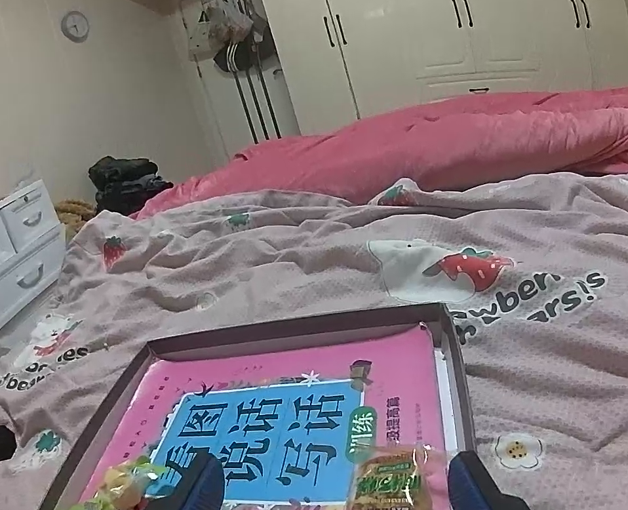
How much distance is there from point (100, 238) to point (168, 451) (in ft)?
1.938

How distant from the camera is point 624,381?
20.5 centimetres

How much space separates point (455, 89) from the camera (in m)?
2.333

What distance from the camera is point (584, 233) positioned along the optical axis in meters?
0.399

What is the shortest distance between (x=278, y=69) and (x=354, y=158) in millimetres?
2713

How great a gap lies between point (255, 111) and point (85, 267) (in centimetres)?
283.6

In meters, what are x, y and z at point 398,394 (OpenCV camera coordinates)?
(0.061, 0.100, 0.274)

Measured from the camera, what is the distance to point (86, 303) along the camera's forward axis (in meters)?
0.618

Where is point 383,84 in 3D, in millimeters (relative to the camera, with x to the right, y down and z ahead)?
(418, -1130, 2429)

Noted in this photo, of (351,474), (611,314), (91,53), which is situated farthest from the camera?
(91,53)

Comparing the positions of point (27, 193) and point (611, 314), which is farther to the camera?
point (27, 193)

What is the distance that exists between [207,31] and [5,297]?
270.2 centimetres

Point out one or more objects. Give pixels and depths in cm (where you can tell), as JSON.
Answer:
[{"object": "rolled pink quilt", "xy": [474, 150], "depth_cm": 67.6}, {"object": "shallow dark tray", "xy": [290, 335], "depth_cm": 36.3}, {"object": "clear cookie packet", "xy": [389, 494]}]

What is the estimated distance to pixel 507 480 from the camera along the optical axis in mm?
185

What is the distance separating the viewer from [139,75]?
8.569 feet

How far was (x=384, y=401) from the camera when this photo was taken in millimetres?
273

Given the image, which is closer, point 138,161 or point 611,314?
point 611,314

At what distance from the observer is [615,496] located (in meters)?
0.140
